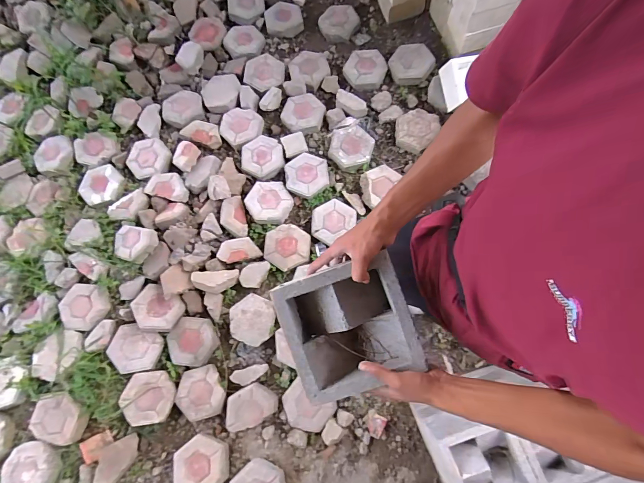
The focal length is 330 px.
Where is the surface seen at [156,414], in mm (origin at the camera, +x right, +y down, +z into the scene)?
(-674, 704, 1356)

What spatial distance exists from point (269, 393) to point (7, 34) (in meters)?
2.30

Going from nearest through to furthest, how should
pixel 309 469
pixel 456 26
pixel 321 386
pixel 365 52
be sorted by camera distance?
pixel 321 386, pixel 309 469, pixel 456 26, pixel 365 52

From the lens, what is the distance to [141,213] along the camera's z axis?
1.55 meters

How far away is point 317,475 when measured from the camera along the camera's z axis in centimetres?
130.2

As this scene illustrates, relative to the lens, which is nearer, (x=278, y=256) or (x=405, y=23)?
(x=278, y=256)

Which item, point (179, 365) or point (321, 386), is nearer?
point (321, 386)

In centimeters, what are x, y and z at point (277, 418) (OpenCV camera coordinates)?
(-18.4, 72.7, 136.8)

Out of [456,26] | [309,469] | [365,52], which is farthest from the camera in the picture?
[365,52]

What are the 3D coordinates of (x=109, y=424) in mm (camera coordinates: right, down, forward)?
(-853, 735, 1339)

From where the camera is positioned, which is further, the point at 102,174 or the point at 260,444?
the point at 102,174

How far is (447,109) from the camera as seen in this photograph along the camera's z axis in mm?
1597

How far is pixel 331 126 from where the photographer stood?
1.64m

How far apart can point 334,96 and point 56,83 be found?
134.8cm

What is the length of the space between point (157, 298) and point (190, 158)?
666mm

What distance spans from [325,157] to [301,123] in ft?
0.69

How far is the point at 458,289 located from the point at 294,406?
1.06 metres

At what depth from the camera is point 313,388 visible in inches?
21.01

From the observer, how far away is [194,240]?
1518mm

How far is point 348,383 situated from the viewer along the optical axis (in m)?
0.53

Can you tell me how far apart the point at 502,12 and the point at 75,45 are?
206.7cm

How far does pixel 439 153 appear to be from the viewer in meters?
0.47

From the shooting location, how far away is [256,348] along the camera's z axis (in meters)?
1.45
